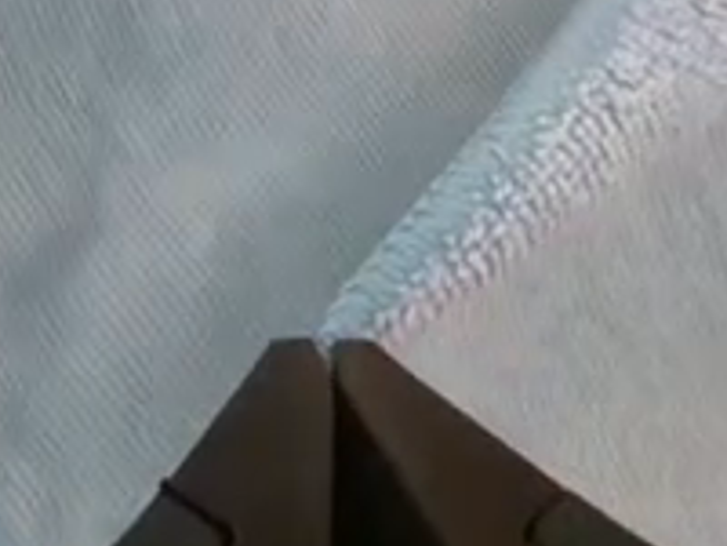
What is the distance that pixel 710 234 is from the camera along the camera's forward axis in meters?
0.202

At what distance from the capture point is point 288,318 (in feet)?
0.613

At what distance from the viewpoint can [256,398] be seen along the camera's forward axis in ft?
0.299

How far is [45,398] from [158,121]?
0.046 meters

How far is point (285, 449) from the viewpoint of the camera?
0.082 metres

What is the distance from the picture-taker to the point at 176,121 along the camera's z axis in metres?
0.182

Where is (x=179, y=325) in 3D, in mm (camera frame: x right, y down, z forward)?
(-29, 8, 184)

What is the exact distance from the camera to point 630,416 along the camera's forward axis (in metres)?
0.202

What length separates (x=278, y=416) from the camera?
0.088 meters

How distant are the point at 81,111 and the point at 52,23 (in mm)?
14

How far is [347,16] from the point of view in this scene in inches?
7.56

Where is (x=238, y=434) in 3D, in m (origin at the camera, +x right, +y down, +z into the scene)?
(-0.009, 0.011, 0.083)

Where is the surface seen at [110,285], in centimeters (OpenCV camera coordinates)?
(-4.0, 0.2, 18.1)

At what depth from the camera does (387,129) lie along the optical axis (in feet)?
0.636
